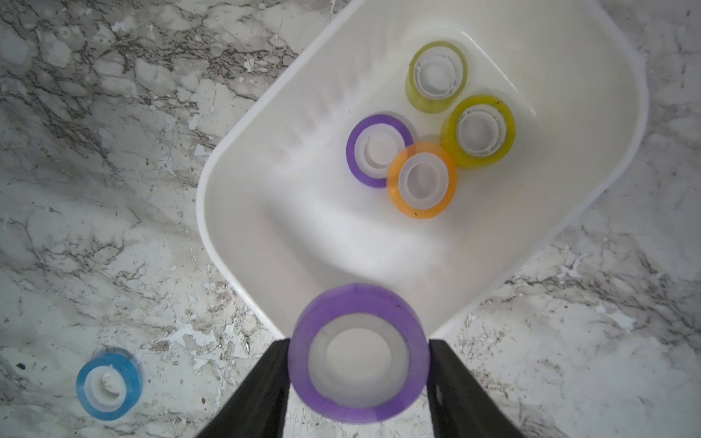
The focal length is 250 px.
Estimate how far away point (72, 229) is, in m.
0.218
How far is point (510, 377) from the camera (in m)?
0.203
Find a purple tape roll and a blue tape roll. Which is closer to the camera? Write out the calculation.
Purple tape roll: at (356, 300), depth ≈ 8.7 cm
Blue tape roll: at (100, 403), depth ≈ 22.1 cm
Compare the depths: 8.7 < 22.1
Answer: purple tape roll
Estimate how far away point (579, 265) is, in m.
0.195
